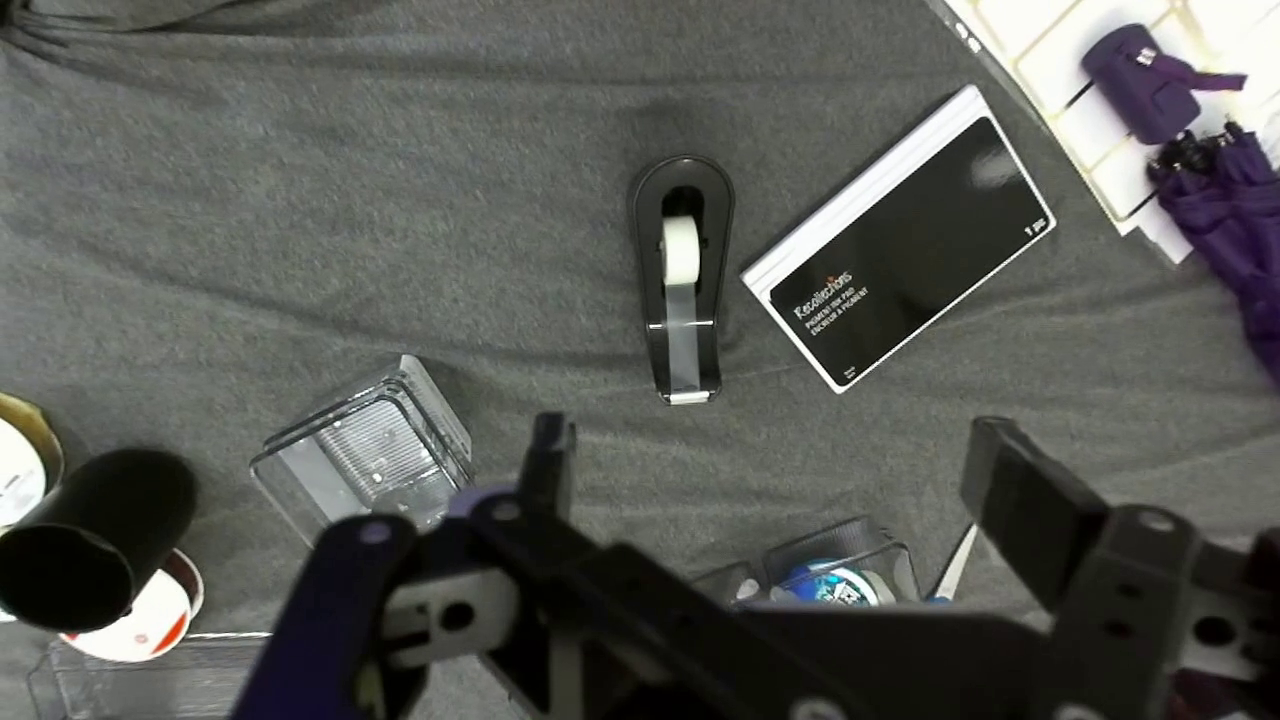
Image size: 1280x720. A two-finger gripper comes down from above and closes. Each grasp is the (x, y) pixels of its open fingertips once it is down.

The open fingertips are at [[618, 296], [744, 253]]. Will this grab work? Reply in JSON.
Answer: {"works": true}

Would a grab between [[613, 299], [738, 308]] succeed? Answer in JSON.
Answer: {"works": true}

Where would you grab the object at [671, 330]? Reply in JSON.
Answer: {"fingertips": [[623, 279], [735, 271]]}

